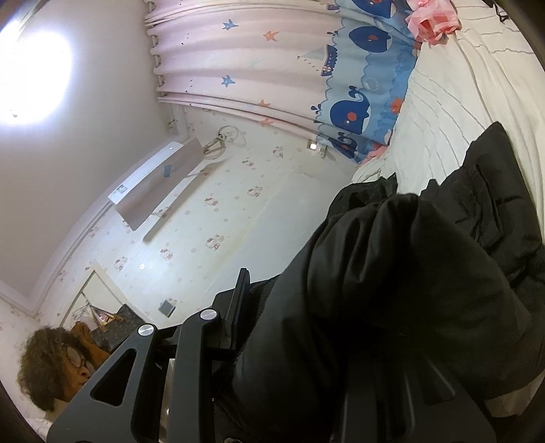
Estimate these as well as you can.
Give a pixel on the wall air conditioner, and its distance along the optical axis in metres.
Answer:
(157, 181), 1.4 m
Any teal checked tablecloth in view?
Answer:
No
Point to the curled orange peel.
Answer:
The camera can't see the curled orange peel from here.
